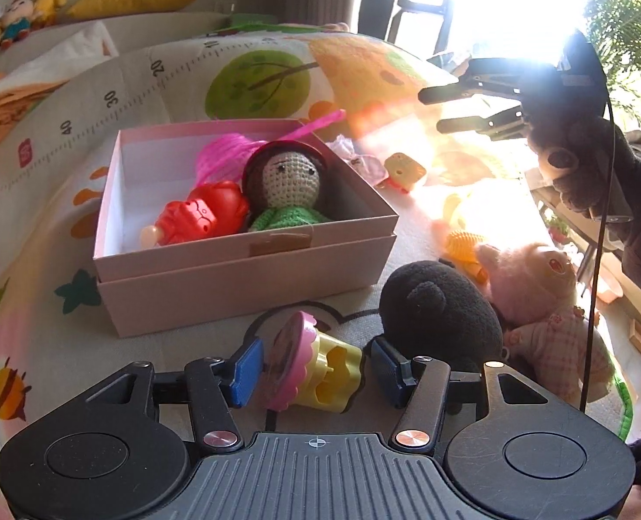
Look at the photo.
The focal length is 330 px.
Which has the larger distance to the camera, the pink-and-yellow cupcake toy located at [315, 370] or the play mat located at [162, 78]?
the play mat
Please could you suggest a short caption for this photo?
Robot grippers among small toys
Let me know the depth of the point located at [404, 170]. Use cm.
about 39.6 cm
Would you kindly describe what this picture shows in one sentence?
A robot gripper with blue-tipped fingers is held over a colourful printed mat, where small toys lie in and around a pink box, with another dark gripper at the upper right.
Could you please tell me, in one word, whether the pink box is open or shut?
Open
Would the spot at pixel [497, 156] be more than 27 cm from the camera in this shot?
yes
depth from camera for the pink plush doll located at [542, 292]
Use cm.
about 21.5 cm
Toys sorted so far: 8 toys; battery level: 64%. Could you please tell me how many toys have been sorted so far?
So far, 8 toys have been sorted.
